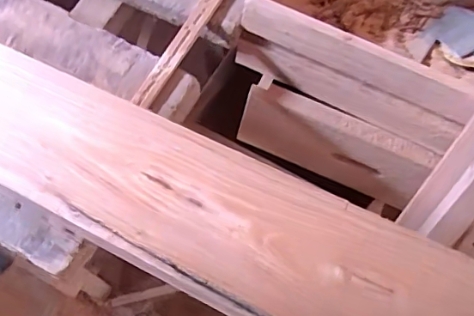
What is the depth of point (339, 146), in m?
0.720
